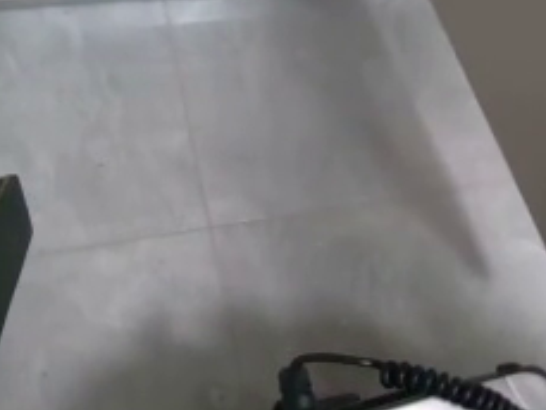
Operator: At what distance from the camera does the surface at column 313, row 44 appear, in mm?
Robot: 911
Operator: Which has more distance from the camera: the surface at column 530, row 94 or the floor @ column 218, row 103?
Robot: floor @ column 218, row 103
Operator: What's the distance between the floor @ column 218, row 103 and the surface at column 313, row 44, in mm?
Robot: 142
